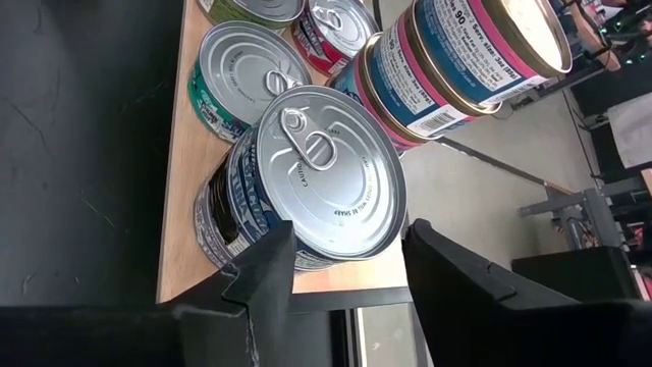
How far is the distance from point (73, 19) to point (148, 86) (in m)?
0.09

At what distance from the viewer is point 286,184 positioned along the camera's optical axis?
0.14m

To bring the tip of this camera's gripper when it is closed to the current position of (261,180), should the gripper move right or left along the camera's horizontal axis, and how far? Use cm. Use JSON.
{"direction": "left", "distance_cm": 3.5}

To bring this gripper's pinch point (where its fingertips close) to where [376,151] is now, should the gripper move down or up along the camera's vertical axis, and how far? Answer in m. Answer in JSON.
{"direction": "up", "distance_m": 0.034}

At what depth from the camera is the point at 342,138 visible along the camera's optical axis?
165mm

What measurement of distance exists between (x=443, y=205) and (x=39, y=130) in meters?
2.02

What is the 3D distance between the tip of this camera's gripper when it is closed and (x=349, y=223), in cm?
3.9

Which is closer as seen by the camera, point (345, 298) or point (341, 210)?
point (341, 210)

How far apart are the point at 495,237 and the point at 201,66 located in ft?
8.04

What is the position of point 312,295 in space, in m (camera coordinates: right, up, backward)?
(-0.007, -0.067, -0.195)

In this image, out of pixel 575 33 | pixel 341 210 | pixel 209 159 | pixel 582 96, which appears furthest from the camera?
pixel 582 96

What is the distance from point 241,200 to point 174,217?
7.6 cm

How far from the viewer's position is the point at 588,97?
4.48 meters

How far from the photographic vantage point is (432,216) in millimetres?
1938

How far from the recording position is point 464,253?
8.1 centimetres

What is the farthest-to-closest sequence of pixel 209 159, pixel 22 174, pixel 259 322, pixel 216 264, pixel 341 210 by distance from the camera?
pixel 22 174 > pixel 209 159 > pixel 216 264 > pixel 341 210 > pixel 259 322

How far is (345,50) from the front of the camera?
0.29 m

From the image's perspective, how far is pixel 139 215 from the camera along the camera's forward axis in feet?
1.03

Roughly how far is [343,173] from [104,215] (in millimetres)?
255

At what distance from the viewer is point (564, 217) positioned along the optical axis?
251.6 centimetres

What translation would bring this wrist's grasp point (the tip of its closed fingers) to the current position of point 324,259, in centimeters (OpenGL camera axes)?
(-1.1, -1.4, -2.8)

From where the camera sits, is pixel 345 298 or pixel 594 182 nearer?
pixel 345 298

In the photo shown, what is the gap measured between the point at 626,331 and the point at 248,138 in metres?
0.13

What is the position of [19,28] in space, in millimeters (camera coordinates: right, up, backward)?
(-286, 143, -309)

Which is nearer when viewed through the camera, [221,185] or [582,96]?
[221,185]

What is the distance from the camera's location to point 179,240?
19.2 centimetres

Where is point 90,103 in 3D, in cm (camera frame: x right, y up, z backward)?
(-23.0, 7.6, -32.3)
